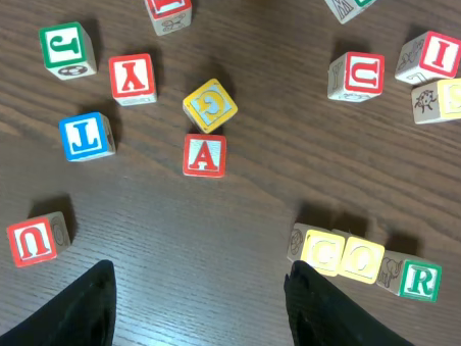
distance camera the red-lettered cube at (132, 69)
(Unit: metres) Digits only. 0.238
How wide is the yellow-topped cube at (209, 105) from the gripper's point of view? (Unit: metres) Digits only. 0.031
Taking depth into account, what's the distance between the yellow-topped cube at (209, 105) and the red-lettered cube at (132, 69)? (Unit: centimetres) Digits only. 6.1
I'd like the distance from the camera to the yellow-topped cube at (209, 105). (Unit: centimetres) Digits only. 24.1
